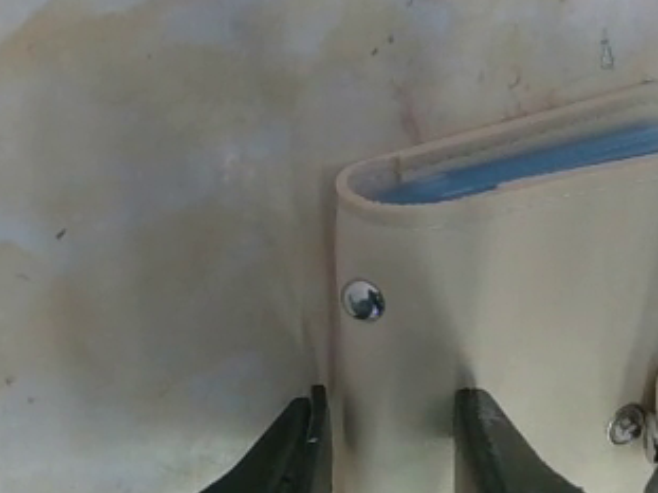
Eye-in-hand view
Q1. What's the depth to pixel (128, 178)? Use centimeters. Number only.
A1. 12.3

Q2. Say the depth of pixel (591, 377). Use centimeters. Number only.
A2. 15.6

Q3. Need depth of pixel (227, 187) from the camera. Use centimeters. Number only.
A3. 13.0

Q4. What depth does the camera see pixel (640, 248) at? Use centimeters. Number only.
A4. 14.9

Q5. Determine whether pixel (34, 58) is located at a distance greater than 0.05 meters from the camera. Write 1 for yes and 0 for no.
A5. 1

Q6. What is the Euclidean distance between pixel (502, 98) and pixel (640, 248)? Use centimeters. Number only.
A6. 3.4

